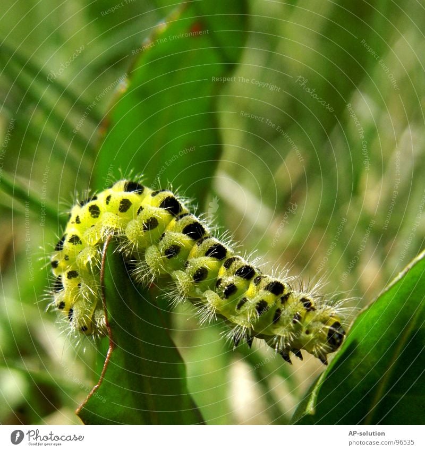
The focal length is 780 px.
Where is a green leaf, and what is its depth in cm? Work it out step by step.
Pixel: (137, 360)
Edge pixels: (112, 244), (149, 424)
Size in pixels = sqrt((149 - 112)^2 + (424 - 244)^2) = 184 px
Actual size: about 1.1 cm
Distance = focal length * actual size / size in pixels = 780 * 1.1 / 184 = 4.7 cm
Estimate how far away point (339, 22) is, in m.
0.069
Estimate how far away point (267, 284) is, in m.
0.047
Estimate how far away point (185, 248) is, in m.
0.048
